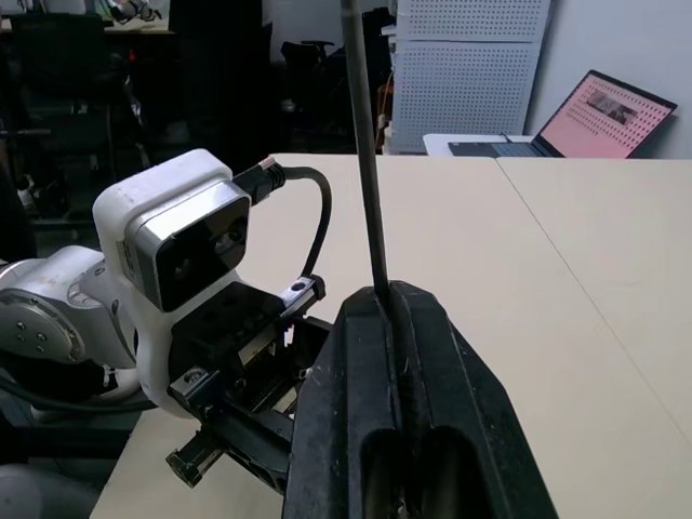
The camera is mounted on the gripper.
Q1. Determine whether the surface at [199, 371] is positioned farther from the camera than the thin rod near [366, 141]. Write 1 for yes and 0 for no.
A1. 1

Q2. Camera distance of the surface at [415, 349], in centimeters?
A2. Somewhere near 6.9 centimeters.

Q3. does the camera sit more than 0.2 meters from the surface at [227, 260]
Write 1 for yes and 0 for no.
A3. 0

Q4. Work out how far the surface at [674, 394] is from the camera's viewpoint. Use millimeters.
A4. Approximately 325 millimeters.

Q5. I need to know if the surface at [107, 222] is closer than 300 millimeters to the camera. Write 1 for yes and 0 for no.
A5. 1

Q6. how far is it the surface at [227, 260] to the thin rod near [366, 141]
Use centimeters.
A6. It's about 10.0 centimeters.

